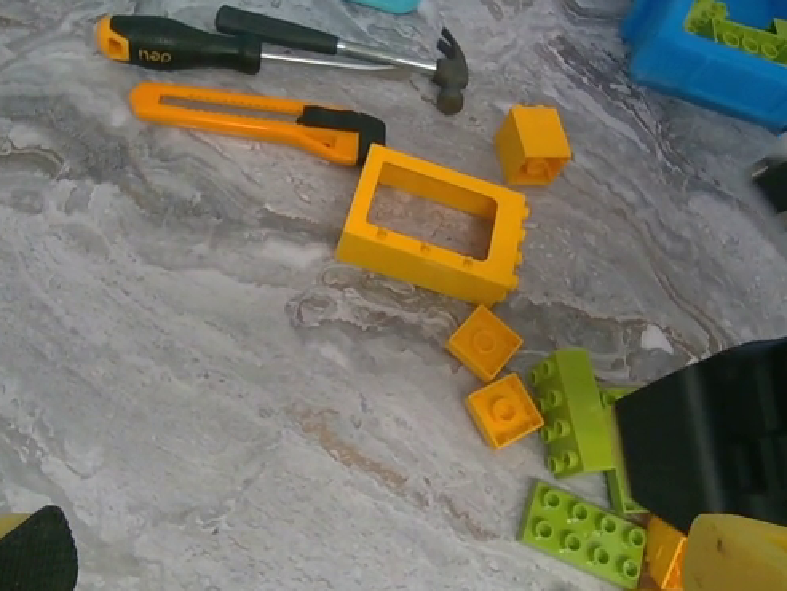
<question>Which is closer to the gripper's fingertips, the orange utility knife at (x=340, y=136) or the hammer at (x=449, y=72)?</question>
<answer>the orange utility knife</answer>
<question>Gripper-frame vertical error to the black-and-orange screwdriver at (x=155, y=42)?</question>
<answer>5.8 cm up</answer>
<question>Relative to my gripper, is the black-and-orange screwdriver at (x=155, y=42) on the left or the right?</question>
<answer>left</answer>
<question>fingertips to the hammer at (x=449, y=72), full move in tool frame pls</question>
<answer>5.2 cm right, 3.7 cm up, 38.0 cm forward</answer>
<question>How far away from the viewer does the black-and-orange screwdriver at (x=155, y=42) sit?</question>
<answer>37.1 cm</answer>
